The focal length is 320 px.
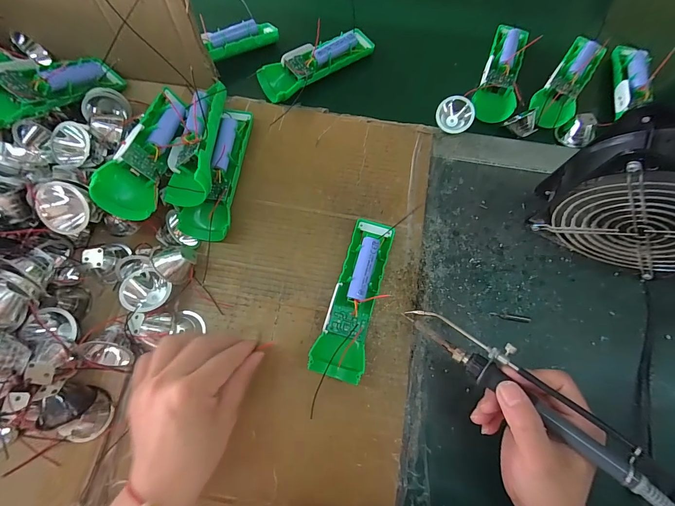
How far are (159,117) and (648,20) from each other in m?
0.849

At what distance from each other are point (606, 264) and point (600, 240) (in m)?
0.047

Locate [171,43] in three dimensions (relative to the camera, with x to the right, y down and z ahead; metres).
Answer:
(-0.176, -0.222, 0.340)

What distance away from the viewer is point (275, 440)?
300mm

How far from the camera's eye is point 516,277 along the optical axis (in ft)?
1.134

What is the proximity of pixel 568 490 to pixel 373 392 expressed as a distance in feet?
0.512

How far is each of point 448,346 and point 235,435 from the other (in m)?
0.208

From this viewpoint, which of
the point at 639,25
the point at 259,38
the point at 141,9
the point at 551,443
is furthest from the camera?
the point at 639,25

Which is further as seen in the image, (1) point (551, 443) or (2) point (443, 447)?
(2) point (443, 447)

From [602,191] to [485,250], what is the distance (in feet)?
0.388

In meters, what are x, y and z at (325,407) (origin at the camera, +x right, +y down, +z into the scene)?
(-0.012, 0.150, 0.310)

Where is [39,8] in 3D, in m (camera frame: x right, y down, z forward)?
(-0.302, -0.248, 0.325)

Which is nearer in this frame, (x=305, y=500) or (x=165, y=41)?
(x=305, y=500)

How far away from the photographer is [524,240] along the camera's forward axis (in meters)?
0.354

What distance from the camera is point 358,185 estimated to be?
36.9cm

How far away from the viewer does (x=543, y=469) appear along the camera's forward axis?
215 millimetres

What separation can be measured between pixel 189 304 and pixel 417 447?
265mm

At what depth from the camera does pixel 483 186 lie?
370 millimetres

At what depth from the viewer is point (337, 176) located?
0.377 metres

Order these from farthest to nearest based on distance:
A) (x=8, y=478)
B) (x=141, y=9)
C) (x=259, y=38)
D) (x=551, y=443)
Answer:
(x=259, y=38)
(x=141, y=9)
(x=8, y=478)
(x=551, y=443)

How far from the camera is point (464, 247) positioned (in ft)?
1.166

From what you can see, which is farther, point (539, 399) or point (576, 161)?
point (576, 161)

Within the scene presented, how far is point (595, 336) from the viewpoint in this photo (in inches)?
12.81
